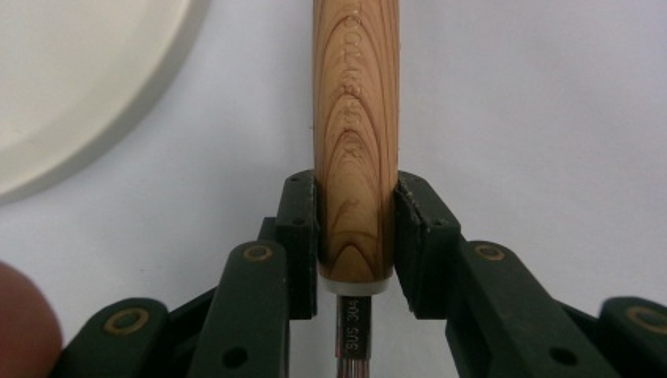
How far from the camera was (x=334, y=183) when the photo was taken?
85 mm

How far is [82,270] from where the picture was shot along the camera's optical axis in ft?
0.383

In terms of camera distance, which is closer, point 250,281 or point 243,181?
point 250,281

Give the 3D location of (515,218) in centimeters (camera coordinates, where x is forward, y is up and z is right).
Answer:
(12.4, -1.1, 6.6)

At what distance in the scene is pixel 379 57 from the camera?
0.271 feet

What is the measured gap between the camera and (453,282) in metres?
0.074

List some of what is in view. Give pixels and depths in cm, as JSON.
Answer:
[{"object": "light wooden handle", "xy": [356, 142], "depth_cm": 8.3}]

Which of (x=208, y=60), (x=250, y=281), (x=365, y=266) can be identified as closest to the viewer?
(x=250, y=281)

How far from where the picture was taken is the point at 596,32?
12.2 cm

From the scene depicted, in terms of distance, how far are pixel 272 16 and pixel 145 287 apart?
10.3 centimetres

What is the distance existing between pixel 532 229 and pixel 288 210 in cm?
9.6

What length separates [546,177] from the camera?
124 mm

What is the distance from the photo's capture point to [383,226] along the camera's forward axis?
0.283 feet

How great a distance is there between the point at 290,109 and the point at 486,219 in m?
0.080

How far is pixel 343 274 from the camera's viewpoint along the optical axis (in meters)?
0.085

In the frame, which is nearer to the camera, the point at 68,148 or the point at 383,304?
the point at 68,148

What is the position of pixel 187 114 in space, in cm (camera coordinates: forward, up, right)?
(11.5, 2.5, -4.9)
